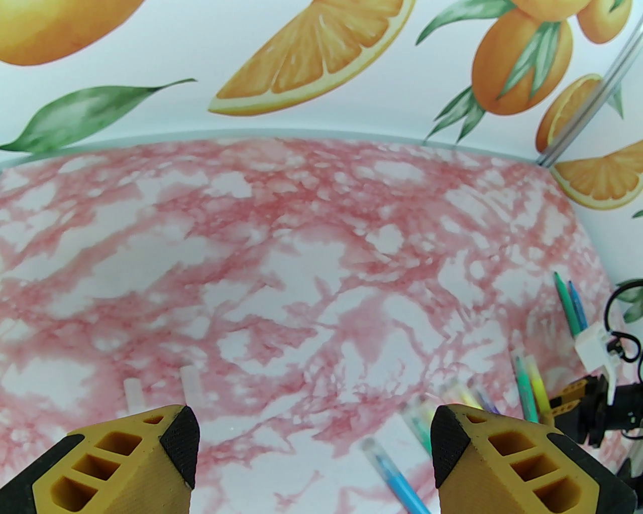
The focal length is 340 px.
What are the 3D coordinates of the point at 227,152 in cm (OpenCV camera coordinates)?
(-10.4, -13.1, 39.4)

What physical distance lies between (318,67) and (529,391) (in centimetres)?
49.4

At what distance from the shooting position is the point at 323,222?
1.243 ft

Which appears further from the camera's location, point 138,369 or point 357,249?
point 357,249

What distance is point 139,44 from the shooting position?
0.28 metres

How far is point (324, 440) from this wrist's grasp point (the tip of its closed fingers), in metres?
0.20

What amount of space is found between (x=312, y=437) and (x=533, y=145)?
2.584ft

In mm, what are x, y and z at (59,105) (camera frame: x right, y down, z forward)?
(-321, -195, 296)

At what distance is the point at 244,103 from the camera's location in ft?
1.35

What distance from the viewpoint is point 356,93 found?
443 mm

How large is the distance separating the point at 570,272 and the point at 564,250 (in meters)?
0.05

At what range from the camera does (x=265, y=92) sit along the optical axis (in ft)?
1.32

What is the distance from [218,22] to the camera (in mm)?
296

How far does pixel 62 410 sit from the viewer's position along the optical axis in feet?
0.66

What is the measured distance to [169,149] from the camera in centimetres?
37.4

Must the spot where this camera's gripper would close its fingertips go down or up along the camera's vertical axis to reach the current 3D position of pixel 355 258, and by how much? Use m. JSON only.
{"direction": "up", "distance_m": 0.046}

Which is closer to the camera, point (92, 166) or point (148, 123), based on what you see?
point (92, 166)

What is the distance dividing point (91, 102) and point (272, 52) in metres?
0.24

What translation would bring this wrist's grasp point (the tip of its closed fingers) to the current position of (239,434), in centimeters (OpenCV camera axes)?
(-5.4, 9.7, 15.3)

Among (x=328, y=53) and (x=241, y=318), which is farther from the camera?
(x=328, y=53)

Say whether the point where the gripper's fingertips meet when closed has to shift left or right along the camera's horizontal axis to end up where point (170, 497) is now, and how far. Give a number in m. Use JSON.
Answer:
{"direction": "left", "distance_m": 0.031}

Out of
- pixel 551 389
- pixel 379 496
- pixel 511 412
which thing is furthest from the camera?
pixel 551 389

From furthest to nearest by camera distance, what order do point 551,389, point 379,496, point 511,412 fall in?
point 551,389 > point 511,412 > point 379,496

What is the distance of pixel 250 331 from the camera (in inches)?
11.59

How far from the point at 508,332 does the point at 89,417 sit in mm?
469

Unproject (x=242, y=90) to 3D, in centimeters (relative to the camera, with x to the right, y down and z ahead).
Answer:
(-9.1, -21.7, 39.0)

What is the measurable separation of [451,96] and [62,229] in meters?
0.58
